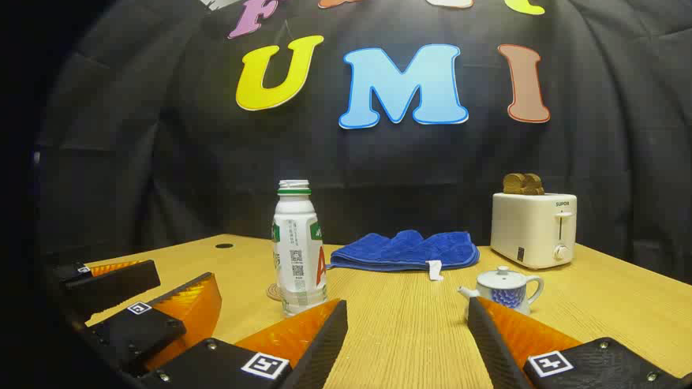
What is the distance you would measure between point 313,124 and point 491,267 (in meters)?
0.623

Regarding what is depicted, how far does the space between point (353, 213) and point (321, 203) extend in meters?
0.098

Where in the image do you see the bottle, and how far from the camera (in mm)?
(299, 250), 263 mm

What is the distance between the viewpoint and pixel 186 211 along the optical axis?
2.459 ft

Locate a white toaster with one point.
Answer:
(534, 227)

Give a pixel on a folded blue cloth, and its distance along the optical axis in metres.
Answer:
(406,250), 0.483 metres

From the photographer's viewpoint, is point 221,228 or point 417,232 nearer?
point 417,232

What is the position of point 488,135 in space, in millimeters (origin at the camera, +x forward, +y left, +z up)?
(592, -386, 190)

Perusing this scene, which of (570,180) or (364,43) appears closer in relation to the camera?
(570,180)

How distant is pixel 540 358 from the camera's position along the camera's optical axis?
0.168ft

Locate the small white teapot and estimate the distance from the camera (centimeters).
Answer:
(508,289), 20.7 centimeters

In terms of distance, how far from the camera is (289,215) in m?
0.266

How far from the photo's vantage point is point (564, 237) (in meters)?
0.336

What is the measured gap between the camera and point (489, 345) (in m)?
0.085

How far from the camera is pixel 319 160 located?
70.4 centimetres

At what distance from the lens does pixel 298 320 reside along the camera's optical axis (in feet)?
0.400

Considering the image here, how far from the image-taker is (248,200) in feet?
2.481

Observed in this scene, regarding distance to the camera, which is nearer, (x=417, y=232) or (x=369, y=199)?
(x=417, y=232)

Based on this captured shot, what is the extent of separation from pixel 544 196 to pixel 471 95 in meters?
0.404

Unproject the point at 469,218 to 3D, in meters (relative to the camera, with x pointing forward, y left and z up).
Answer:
(0.620, -0.331, -0.077)

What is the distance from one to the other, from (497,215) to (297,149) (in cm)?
57.8
